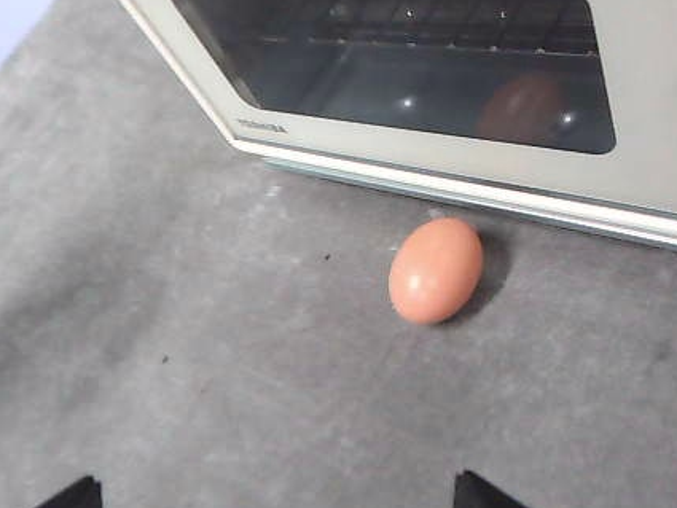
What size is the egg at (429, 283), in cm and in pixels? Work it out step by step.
Actual span ≈ 5.7 cm
Edges: (411, 320), (461, 220)
Apparent span = √((461 - 411)² + (320 - 220)²) = 112 px
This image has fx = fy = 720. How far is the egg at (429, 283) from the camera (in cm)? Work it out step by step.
Depth = focal length × actual span / apparent span = 720 × 5.7 / 112 = 36.6 cm
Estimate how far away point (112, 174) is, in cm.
58.8
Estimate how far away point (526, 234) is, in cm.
37.5
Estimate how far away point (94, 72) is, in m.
0.692
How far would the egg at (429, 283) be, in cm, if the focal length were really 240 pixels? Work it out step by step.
Depth = focal length × actual span / apparent span = 240 × 5.7 / 112 = 12.2 cm
